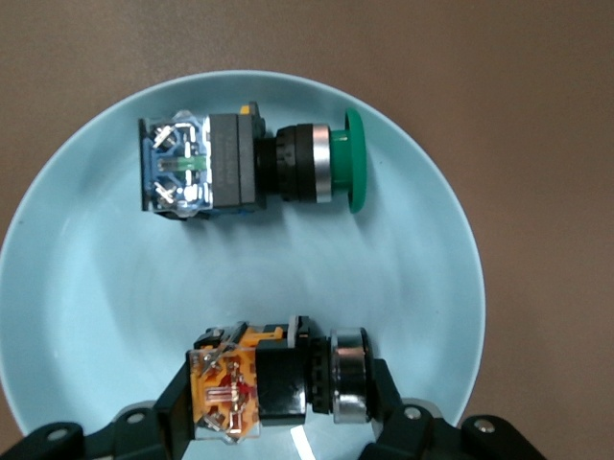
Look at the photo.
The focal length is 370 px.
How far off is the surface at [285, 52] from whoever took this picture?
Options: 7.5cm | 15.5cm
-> 15.5cm
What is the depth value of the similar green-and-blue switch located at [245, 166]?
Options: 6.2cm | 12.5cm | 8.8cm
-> 12.5cm
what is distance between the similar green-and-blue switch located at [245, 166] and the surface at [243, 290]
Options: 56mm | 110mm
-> 56mm
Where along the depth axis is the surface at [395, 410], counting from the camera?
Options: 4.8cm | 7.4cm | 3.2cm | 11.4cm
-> 11.4cm
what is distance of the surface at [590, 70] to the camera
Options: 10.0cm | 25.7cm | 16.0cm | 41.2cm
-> 16.0cm
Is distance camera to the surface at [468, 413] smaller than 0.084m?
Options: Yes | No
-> No
